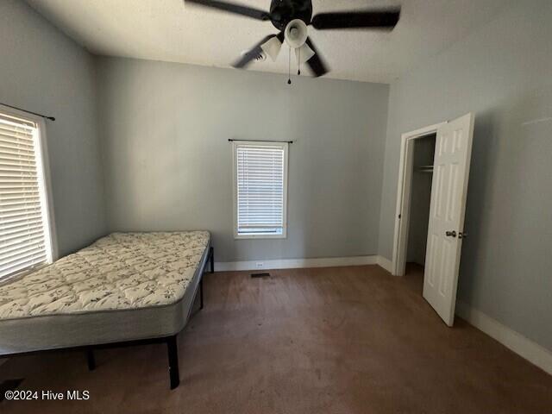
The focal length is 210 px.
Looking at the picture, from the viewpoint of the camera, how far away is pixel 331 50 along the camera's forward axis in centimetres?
233

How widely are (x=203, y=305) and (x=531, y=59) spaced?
3548 millimetres

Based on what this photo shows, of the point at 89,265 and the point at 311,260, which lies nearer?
the point at 89,265

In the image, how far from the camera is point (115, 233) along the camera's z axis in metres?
2.78

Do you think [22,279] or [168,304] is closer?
[168,304]

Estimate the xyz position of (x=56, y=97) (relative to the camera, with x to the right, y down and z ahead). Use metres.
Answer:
(-2.11, -1.05, 2.03)

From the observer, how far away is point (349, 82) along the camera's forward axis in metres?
3.05

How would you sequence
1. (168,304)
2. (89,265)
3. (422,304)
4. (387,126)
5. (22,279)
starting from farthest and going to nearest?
(387,126), (422,304), (89,265), (22,279), (168,304)

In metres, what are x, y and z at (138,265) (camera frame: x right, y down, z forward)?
(-1.20, 0.51, 1.83)

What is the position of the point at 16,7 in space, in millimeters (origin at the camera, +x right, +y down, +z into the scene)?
(-2010, -1548, 1632)

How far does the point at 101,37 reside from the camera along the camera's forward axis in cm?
220

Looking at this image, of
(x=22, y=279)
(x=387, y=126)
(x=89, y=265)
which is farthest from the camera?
(x=387, y=126)

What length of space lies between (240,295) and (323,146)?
233cm

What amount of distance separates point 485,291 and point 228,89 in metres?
3.59

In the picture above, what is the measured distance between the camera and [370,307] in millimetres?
2289

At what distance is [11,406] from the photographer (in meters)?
1.25

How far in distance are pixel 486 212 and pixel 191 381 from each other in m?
2.77

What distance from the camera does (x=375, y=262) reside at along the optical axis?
3.44 m

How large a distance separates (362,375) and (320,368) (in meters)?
0.29

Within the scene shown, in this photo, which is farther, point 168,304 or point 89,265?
point 89,265

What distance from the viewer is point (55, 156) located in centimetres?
203

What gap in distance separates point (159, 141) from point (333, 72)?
249 cm

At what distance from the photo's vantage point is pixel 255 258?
124 inches
